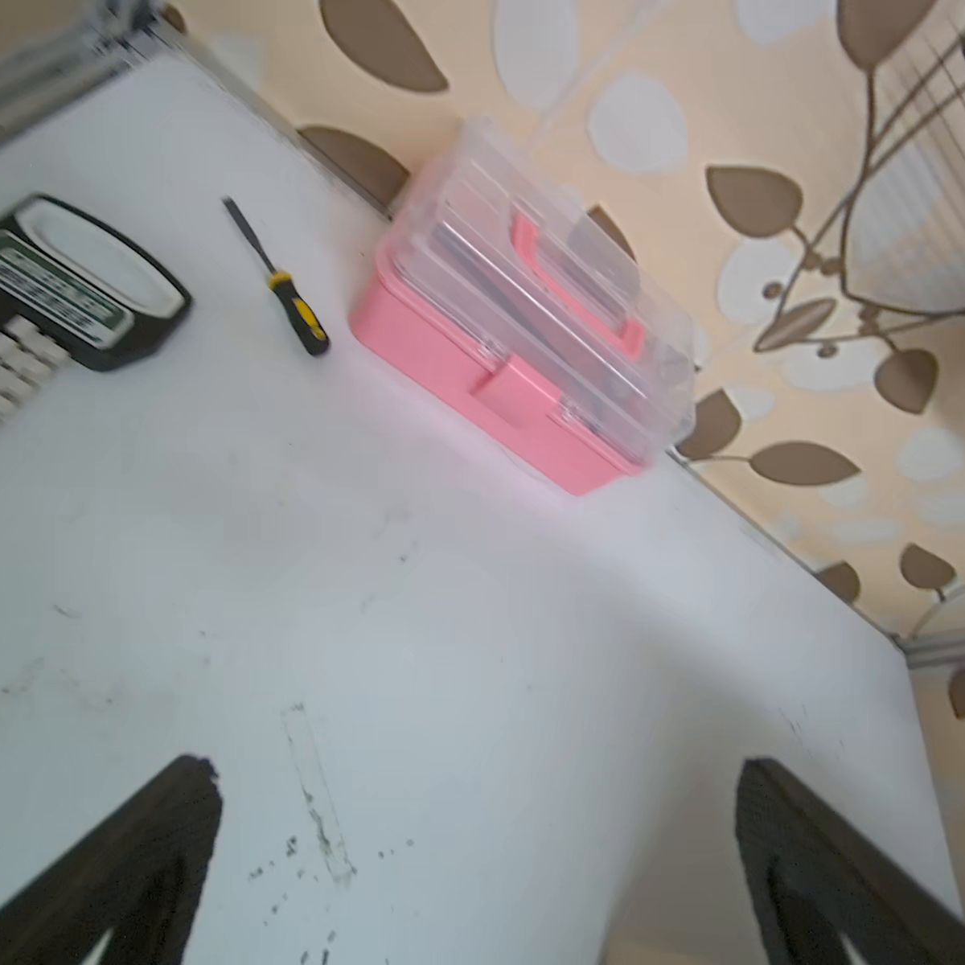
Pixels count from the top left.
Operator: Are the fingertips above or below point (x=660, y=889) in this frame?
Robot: above
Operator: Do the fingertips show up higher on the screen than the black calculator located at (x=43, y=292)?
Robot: no
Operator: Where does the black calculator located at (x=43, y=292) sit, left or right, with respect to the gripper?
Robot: left
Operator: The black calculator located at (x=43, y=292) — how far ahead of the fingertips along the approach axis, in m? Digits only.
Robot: 0.236
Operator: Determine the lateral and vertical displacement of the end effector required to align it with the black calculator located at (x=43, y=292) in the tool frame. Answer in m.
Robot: 0.231 to the left and 0.043 up
